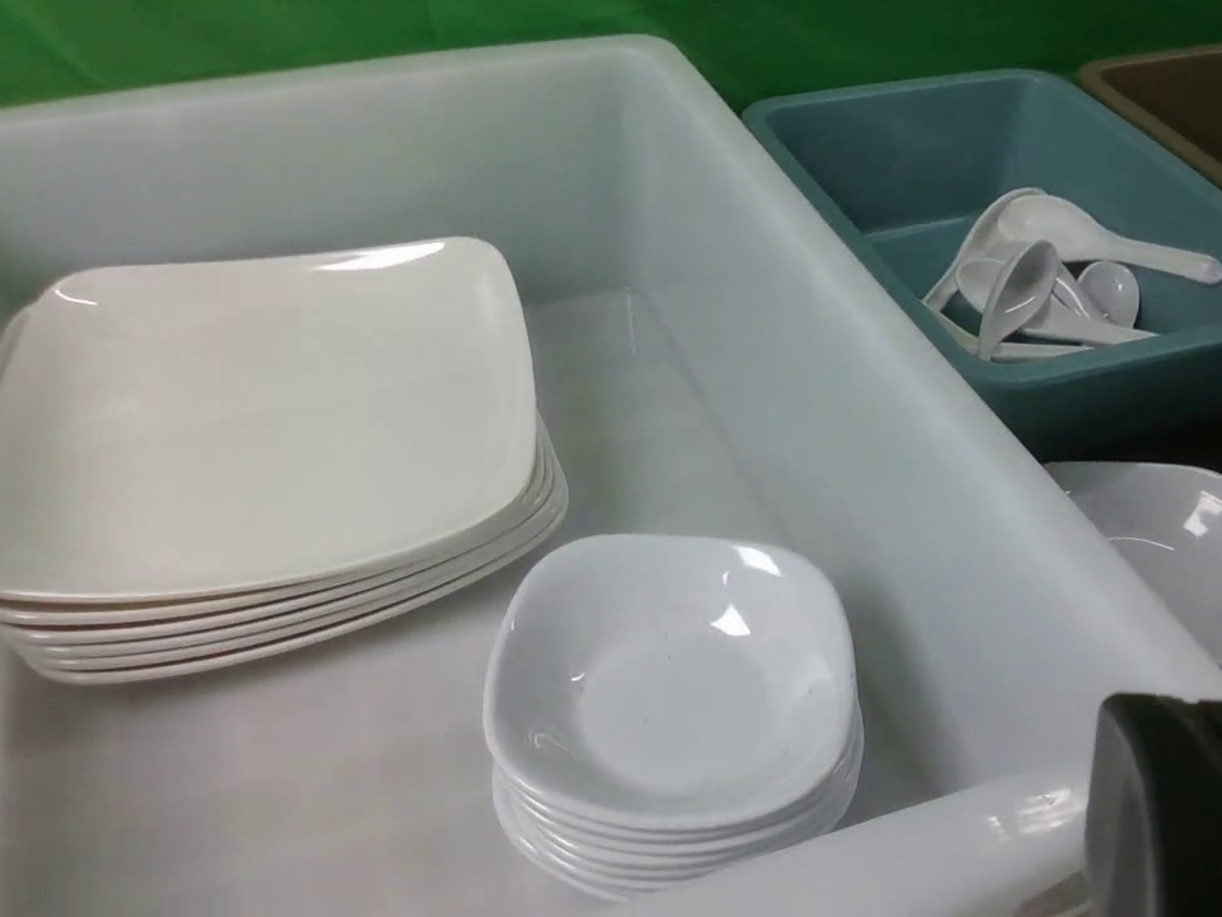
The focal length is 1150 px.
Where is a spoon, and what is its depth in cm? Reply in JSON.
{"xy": [1109, 282], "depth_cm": 69.6}
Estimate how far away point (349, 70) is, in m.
0.600
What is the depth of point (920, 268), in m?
0.746
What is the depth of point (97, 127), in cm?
55.5
